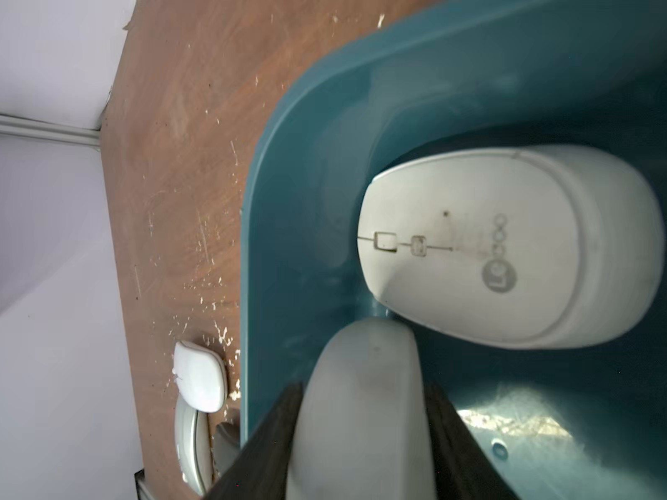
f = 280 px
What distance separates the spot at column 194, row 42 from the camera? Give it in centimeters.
around 27.5 cm

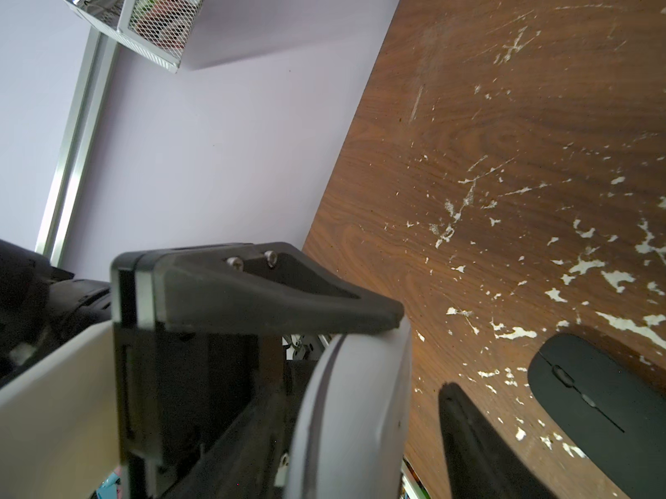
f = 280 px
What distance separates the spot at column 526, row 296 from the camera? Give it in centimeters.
around 22.9 cm

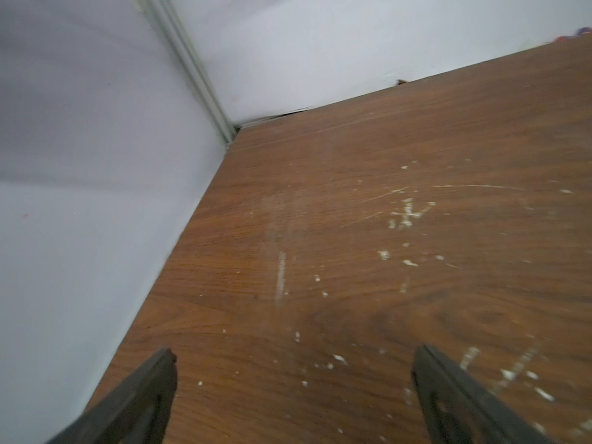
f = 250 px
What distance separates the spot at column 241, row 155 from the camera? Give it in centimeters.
around 45.1 cm

